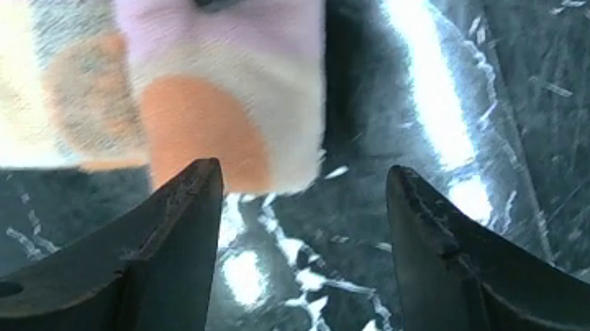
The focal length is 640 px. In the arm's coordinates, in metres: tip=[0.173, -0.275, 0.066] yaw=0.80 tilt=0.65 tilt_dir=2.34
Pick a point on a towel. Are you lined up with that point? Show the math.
Towel: pixel (53, 46)
Where the gripper would land if it went straight down: (303, 153)
Gap right in the picture: about -0.068 m
Gap up in the picture: about 0.029 m
Picture right, in the arm's axes = (cos(yaw), sin(yaw)) = (cos(0.80), sin(0.80)) = (0.697, 0.717)
Picture up, in the arm's axes = (-sin(yaw), cos(yaw)) = (-0.717, 0.697)
Move = gap right * picture right + gap up * picture up = -0.068 * (0.697, 0.717) + 0.029 * (-0.717, 0.697) = (-0.068, -0.029) m
Goal = tip + move = (0.173, -0.275) + (-0.068, -0.029) = (0.105, -0.304) m
Length of the move = sqrt((-0.068)^2 + (-0.029)^2) = 0.074 m
Lined up (within 0.02 m)? 0.074 >= 0.02, so no
